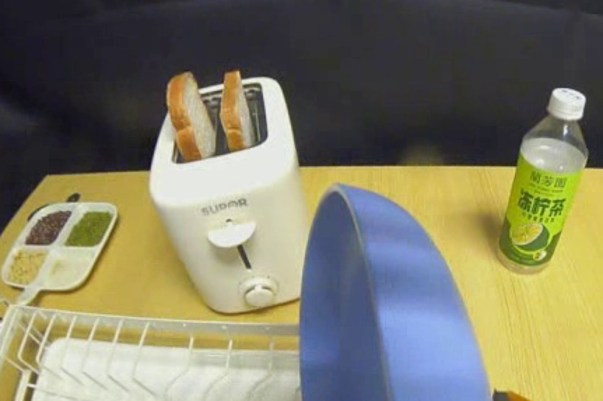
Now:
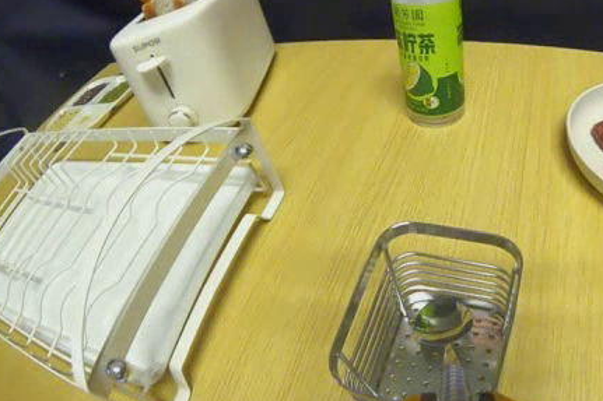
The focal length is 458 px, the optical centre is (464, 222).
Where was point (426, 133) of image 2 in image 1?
[528, 281]
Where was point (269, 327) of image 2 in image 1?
out of view
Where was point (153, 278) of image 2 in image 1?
out of view
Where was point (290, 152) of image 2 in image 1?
hidden
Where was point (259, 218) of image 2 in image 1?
out of view
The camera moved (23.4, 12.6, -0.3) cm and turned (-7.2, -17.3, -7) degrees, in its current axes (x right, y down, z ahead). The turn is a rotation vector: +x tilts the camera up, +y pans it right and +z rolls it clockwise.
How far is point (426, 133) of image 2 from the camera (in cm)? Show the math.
Same point in image 1: (528, 281)
Lens distortion: too large to triangulate
Depth ≈ 42.9 cm
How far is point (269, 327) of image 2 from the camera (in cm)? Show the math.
Same point in image 1: out of view, so can't triangulate
Depth ≈ 29.7 cm
